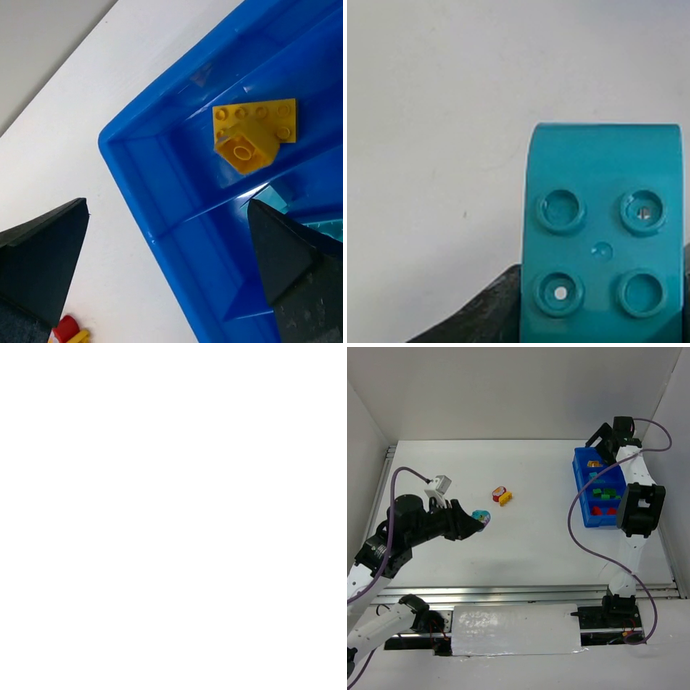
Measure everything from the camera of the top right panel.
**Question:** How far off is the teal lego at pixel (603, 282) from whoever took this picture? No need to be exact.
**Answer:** 0.12 meters.

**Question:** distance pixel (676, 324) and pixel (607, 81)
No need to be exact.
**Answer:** 0.43 meters.

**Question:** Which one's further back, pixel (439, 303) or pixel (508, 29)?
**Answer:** Pixel (508, 29).

